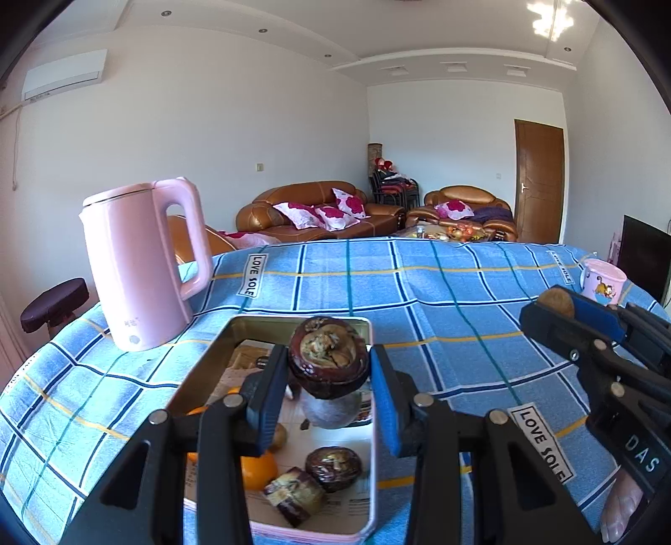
(1) If the two were slid sideways, each keeping its distance from the camera, until they overlapped in the picture, which of the dark brown wrinkled fruit at (327, 352) or the pink kettle would be on top?
1) the dark brown wrinkled fruit 2) the pink kettle
Solution: 1
(2) If the image were mirrored left-to-right, which side would the dark brown wrinkled fruit at (327, 352) be on relative to the pink kettle, left or right?
1) left 2) right
Solution: 1
(3) If this camera image were flipped horizontally once, which side of the pink kettle would the dark brown wrinkled fruit at (327, 352) be on: left or right?
1) right 2) left
Solution: 2
(4) Which side of the frame should the arm head for if it wants to touch the blue checked cloth at (443, 305): right or left?
1) left 2) right
Solution: 2
(5) Would the camera flash's light be stronger by the time it reached the pink kettle than at the dark brown wrinkled fruit at (327, 352)?
1) yes 2) no
Solution: 2
